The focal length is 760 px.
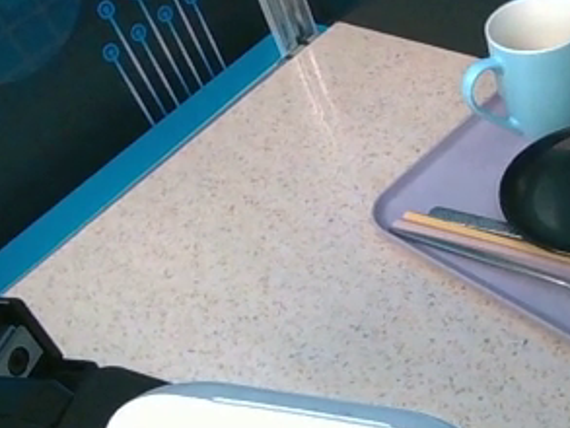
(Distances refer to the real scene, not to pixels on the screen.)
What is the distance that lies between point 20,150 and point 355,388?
435mm

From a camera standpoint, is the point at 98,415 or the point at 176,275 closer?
the point at 98,415

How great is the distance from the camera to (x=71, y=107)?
0.803 m

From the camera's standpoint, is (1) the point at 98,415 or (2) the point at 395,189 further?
(2) the point at 395,189

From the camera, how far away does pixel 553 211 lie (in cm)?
56.1

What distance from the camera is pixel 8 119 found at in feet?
2.512

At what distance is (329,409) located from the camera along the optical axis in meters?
0.112

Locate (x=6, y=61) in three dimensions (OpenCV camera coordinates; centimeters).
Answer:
(-25.3, -14.1, 74.6)

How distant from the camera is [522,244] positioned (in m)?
0.553

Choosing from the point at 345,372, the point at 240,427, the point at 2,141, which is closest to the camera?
the point at 240,427

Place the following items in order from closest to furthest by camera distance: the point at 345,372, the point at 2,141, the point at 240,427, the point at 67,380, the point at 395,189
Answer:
the point at 240,427, the point at 67,380, the point at 345,372, the point at 395,189, the point at 2,141

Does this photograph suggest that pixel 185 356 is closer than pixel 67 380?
No

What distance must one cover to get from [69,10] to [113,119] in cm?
12.2

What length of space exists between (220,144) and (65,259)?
0.605ft

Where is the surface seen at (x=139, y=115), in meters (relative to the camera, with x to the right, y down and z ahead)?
(-0.155, -0.107, 0.860)

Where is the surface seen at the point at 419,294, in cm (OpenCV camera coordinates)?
(10.2, 6.1, 56.8)

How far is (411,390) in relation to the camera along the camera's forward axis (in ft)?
1.682

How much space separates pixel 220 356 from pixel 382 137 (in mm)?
261

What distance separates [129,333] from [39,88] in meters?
0.279

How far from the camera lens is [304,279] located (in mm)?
620

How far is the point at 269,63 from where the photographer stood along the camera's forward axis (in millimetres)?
905

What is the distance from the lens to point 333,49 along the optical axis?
85.2 centimetres
